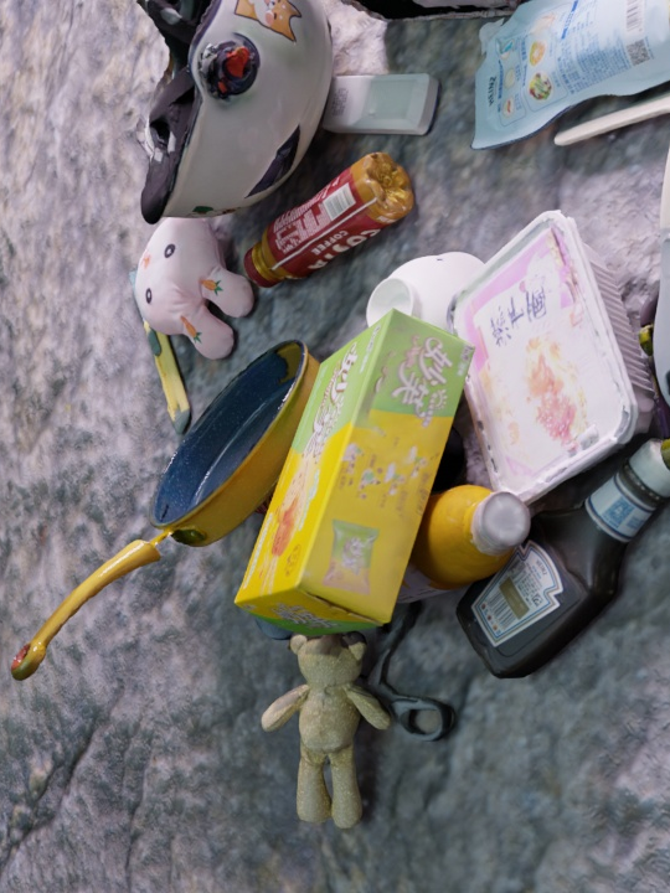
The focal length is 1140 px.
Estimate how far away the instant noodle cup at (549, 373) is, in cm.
78.2
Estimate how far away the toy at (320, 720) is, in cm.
89.4
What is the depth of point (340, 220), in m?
0.956
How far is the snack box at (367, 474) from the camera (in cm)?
81.1
